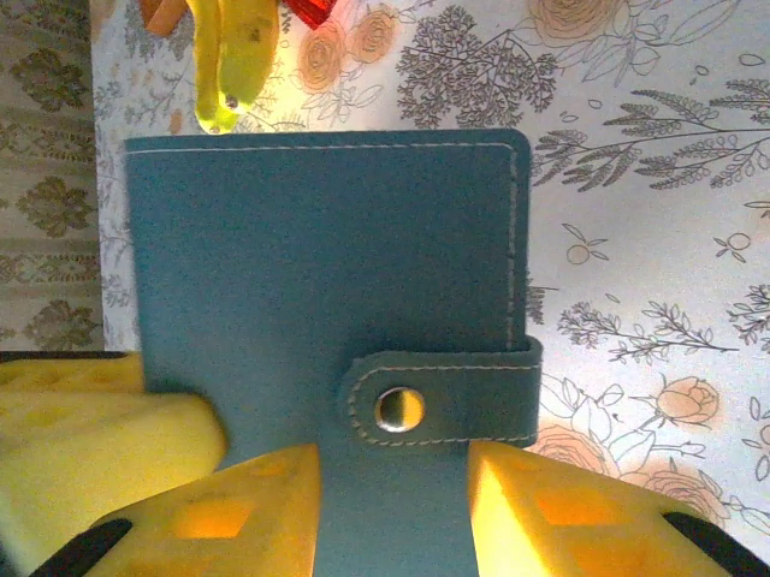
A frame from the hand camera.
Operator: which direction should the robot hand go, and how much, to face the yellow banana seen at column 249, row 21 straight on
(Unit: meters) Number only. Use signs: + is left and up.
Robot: [0.078, 0.097]
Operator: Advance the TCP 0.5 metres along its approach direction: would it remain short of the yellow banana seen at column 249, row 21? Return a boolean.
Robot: false
